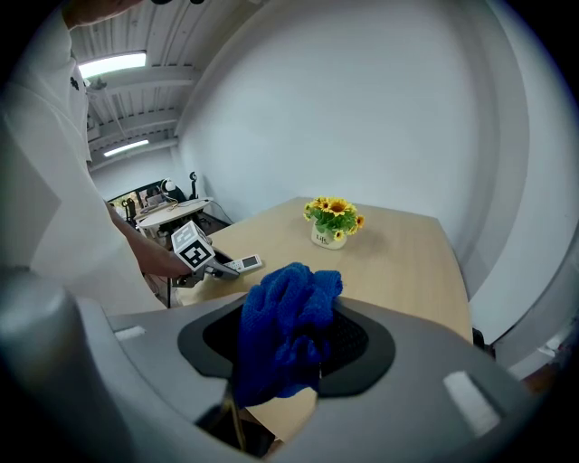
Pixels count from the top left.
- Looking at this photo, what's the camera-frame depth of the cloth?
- approximately 7.2 cm
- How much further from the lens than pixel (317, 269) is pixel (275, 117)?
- approximately 52.1 cm
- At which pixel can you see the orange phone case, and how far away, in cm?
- no orange phone case visible
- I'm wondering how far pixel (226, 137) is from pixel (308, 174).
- approximately 119.6 cm
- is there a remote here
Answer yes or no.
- yes
